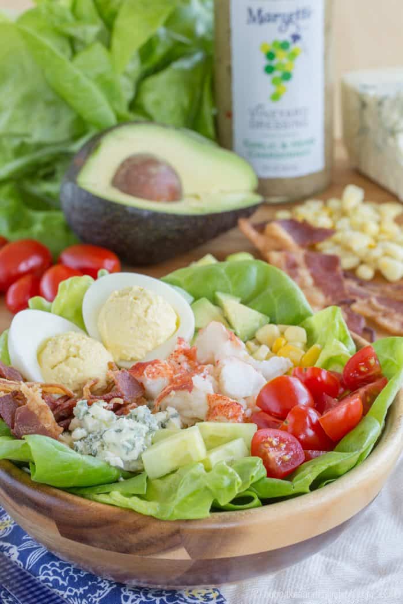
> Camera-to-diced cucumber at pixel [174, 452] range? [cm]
About 42.1 cm
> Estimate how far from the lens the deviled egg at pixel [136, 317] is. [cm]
About 48.2 cm
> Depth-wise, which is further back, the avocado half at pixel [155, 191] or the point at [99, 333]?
The avocado half at pixel [155, 191]
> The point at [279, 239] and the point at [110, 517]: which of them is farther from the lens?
The point at [279, 239]
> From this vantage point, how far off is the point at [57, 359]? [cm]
About 47.1 cm
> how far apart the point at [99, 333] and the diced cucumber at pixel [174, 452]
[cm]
About 8.7 cm
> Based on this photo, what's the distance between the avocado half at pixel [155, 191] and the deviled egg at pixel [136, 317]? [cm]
About 17.7 cm
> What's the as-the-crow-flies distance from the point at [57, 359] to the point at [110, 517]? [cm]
About 8.6 cm
